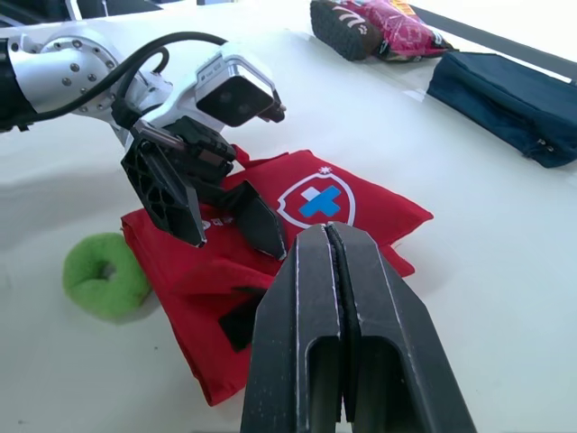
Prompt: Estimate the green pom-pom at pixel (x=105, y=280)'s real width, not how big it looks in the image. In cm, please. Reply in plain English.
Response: The breadth of the green pom-pom at pixel (x=105, y=280) is about 5.2 cm.

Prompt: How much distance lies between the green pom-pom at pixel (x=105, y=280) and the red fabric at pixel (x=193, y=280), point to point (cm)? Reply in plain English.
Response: The 3D distance between the green pom-pom at pixel (x=105, y=280) and the red fabric at pixel (x=193, y=280) comes to 9.0 cm.

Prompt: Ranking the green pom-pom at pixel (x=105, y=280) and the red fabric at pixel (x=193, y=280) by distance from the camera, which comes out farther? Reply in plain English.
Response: Seen from the camera, of the green pom-pom at pixel (x=105, y=280) and the red fabric at pixel (x=193, y=280) the further one is the green pom-pom.

